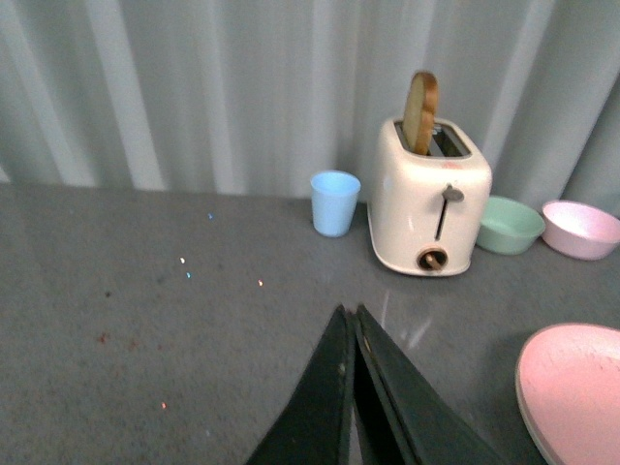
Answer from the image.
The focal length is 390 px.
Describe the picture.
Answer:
A gripper reaches over a dark, speckled surface towards a toaster with bread sticking out of it, with a few pastel dishes nearby and a pale curtain behind.
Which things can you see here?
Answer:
There's a cream toaster with a slice of bread in it, a blue cup, a green bowl, a pink bowl, a pink plate, a curtain and part of a dark gripper.
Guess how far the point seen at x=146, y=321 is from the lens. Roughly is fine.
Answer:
About 457 millimetres.
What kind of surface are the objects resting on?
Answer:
They're on a flat, dark grey surface with small specks scattered over it.
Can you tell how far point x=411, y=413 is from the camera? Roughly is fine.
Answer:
About 63 millimetres.
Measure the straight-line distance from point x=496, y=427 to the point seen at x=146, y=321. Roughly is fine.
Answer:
About 389 millimetres.
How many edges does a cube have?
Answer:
A cube has twelve edges.
